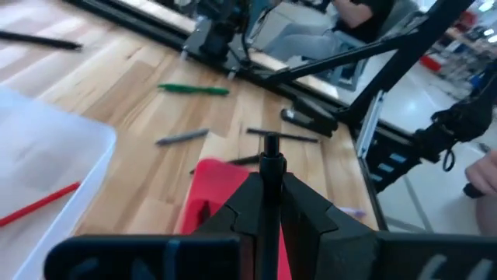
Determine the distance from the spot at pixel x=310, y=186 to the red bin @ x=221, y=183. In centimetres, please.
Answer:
19.2 cm.
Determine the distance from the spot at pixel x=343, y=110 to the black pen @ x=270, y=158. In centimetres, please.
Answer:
57.0 cm.
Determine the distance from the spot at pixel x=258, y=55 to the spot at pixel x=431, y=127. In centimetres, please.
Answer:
50.0 cm.
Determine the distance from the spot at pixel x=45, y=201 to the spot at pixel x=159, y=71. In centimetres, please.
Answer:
30.4 cm.
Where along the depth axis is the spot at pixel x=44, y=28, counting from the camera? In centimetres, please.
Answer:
43.0 cm.
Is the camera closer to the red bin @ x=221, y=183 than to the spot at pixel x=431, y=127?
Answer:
Yes.
